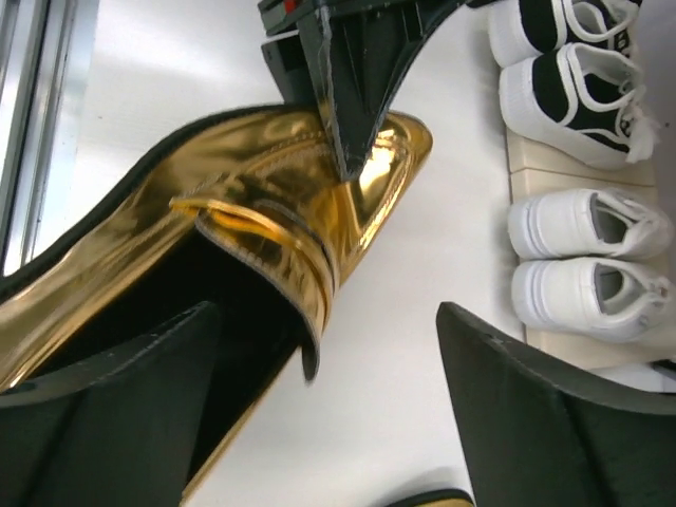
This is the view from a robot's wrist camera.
**Question:** In top-left-origin pixel coordinates, would checking whether the y of the chunky white sneaker seen at (608, 300) exceeds the y of the black-and-white sneaker seen at (571, 99) return true?
1. yes
2. no
**Answer:** 1. yes

**Question:** Suppose the image is mirrored top-to-bottom; is the black-and-white sneaker seen at (571, 99) then positioned higher in it than the chunky white sneaker seen at (608, 300)?
1. yes
2. no
**Answer:** 2. no

**Question:** If the black-and-white sneaker seen at (571, 99) is the target, which direction of camera turn would worsen the aim, left or right?
1. right
2. left
**Answer:** 2. left

